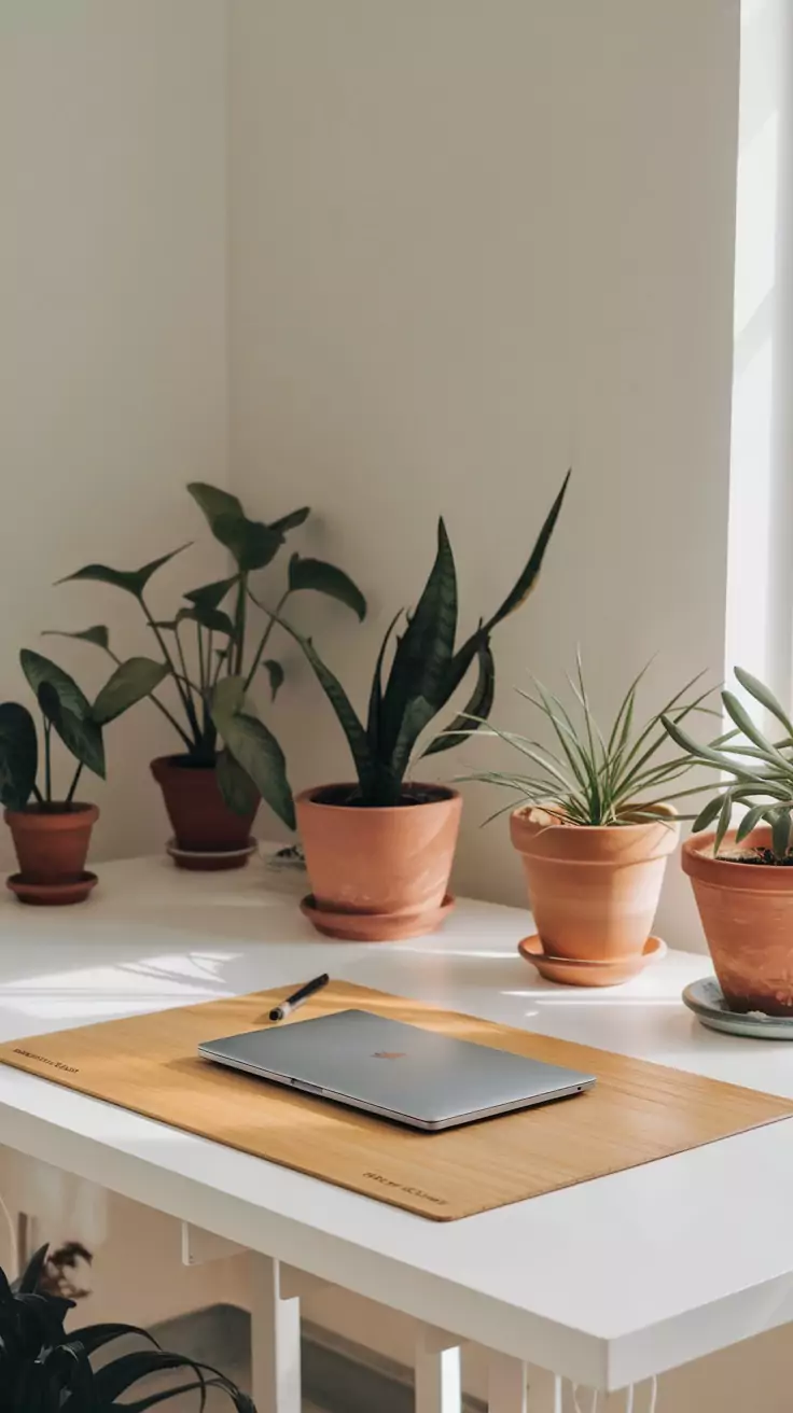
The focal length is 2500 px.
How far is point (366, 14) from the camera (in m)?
2.783
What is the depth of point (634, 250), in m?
2.496
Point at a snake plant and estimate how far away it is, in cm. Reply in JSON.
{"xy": [421, 675], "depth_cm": 248.0}
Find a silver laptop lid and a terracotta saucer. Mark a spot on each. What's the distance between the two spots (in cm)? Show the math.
Silver laptop lid: at (394, 1067), depth ≈ 202.1 cm
Terracotta saucer: at (374, 923), depth ≈ 244.9 cm
Difference in the image plane ≈ 8.2 cm
Depth difference = 244.9 − 202.1 = 42.8 cm
Total distance = √(difference in the image plane² + depth difference²) = √(8.2² + 42.8²) = 43.6 cm
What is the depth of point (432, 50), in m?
2.701
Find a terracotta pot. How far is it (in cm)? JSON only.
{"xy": [593, 882], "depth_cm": 227.8}
